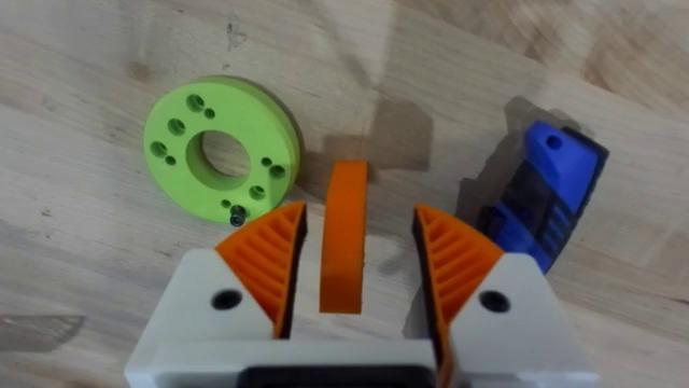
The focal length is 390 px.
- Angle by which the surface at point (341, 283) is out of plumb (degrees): 76
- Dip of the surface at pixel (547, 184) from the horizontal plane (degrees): 25
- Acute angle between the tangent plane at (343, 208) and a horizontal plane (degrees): 75
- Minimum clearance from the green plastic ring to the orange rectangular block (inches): 0.8
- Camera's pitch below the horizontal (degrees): 61
